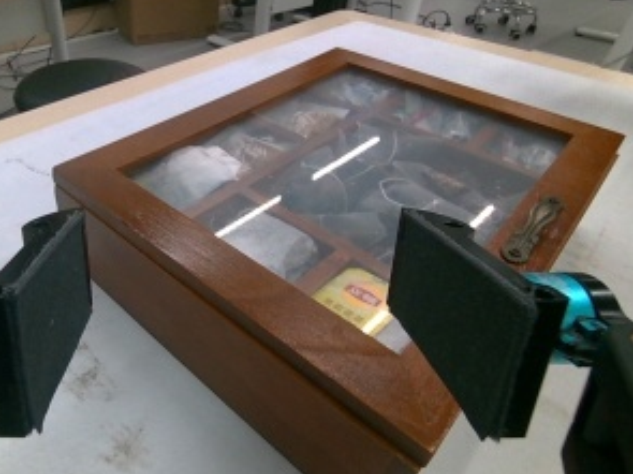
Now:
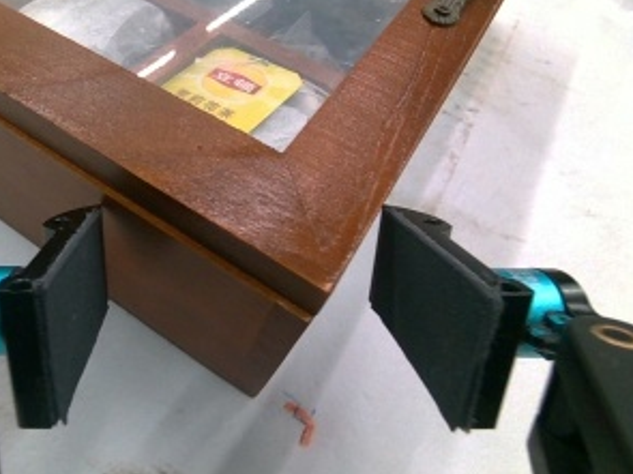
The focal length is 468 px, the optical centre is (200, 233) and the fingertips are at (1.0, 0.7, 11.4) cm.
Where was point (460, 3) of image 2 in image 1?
[529, 246]
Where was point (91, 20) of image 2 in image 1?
[268, 246]
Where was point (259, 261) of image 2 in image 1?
[384, 425]
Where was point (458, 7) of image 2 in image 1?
[527, 250]
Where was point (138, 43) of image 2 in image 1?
[298, 264]
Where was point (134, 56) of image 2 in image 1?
[295, 273]
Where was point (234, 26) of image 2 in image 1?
[362, 254]
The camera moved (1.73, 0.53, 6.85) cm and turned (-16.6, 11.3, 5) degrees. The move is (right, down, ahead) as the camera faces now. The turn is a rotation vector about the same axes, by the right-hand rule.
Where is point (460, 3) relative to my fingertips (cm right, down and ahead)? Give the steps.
Same point in image 1: (529, 246)
Lens distortion: small
With the camera's turn undone = (529, 246) rotated by (16.6, -11.3, -5) degrees = (410, 90)
Shift in y = 90 - 3 = 87 px
Pixels from centre = 90 - 233 = -143 px
Depth = (focal length × move down - pixels from centre × move ahead) / shift = (468 × 0.53 - (-143) × 6.85) / 87 = (248.04 - (-979.55)) / 87 = 1227.59 / 87 = 14.1 cm
Right of the camera = (x - centre x) × depth / focal length = (460 - 200) × 14.1 / 468 = 7.8 cm
Down from the camera = (y - centre y) × depth / focal length = (3 - 233) × 14.1 / 468 = -6.9 cm
Offset = (right, down, depth) - fingertips = (7.8, -6.9, 14.1) - (1.0, 0.7, 11.4) = (6.8, -7.6, 2.7) cm
Between the fingers? no
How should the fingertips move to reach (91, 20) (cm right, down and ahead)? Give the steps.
Same point in image 1: (268, 246)
Lens distortion: small
With the camera's turn undone = (268, 246) rotated by (16.6, -11.3, -5) degrees = (170, 106)
Shift in y = 106 - 20 = 86 px
Pixels from centre = 106 - 233 = -127 px
Depth = (focal length × move down - pixels from centre × move ahead) / shift = (468 × 0.53 - (-127) × 6.85) / 86 = (248.04 - (-869.95)) / 86 = 1117.99 / 86 = 13.0 cm
Right of the camera = (x - centre x) × depth / focal length = (91 - 200) × 13.0 / 468 = -3.0 cm
Down from the camera = (y - centre y) × depth / focal length = (20 - 233) × 13.0 / 468 = -5.9 cm
Offset = (right, down, depth) - fingertips = (-3.0, -5.9, 13.0) - (1.0, 0.7, 11.4) = (-4.0, -6.6, 1.6) cm
Between the fingers? no
